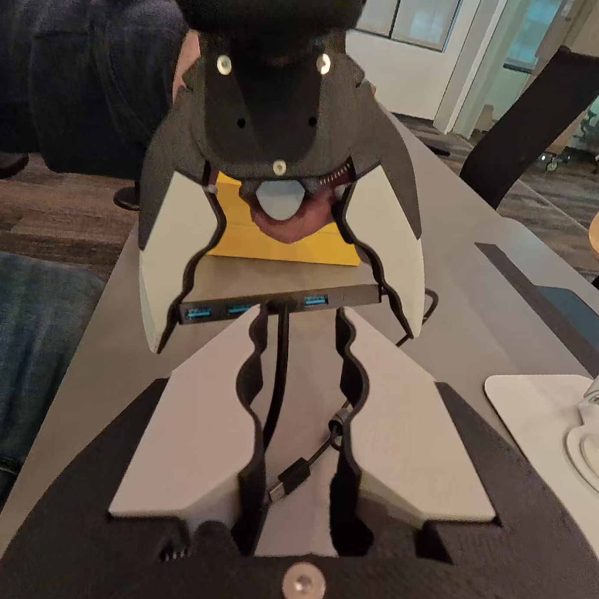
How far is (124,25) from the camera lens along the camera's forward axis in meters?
0.245

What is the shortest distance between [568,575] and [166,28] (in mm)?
306

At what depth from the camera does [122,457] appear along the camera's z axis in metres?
0.068

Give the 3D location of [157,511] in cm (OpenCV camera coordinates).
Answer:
(-2.5, 3.8, 5.8)

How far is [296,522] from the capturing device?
229 millimetres

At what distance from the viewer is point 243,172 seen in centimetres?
16.5

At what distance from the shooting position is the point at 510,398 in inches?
14.20

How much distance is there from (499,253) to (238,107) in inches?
24.87

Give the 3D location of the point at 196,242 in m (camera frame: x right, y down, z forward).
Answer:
(-0.049, -0.025, 0.174)

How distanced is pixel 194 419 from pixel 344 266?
45.6 centimetres

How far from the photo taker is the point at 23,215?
68.04 inches

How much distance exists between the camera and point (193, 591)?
4.4cm

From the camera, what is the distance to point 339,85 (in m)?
0.161

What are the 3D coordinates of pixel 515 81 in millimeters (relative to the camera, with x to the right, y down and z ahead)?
(2709, -2651, 4787)

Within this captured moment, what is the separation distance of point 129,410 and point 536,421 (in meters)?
0.396

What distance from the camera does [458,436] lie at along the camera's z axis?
0.074m
